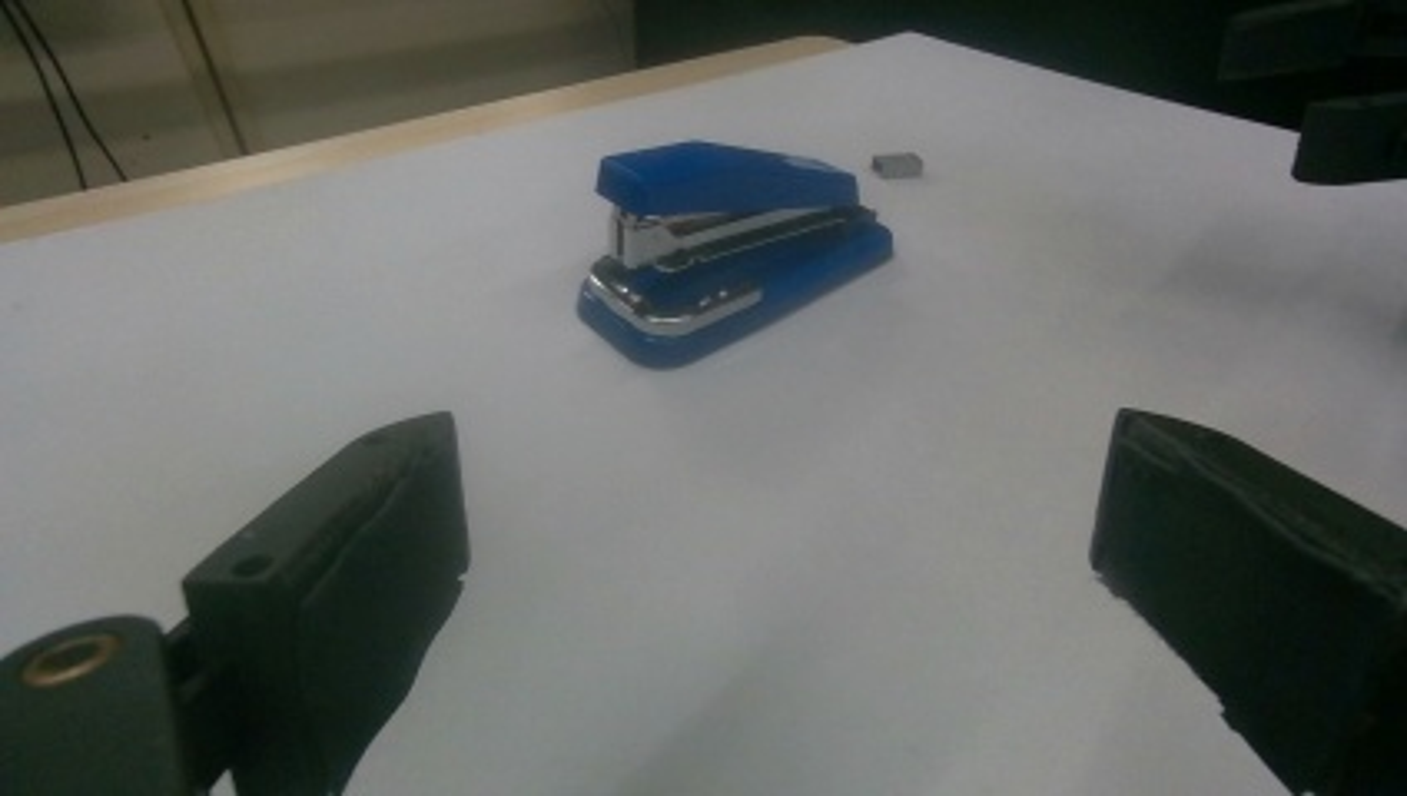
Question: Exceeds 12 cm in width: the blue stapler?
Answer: no

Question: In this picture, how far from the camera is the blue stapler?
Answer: 26.8 cm

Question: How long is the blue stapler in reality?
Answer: 10.8 cm

